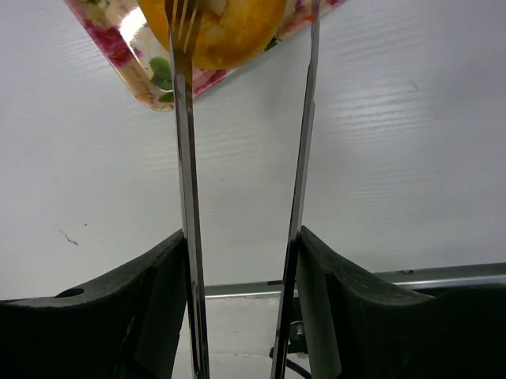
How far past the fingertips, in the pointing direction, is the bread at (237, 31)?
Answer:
8.3 centimetres
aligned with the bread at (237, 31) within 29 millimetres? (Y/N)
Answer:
N
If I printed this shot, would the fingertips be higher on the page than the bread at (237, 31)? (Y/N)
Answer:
N
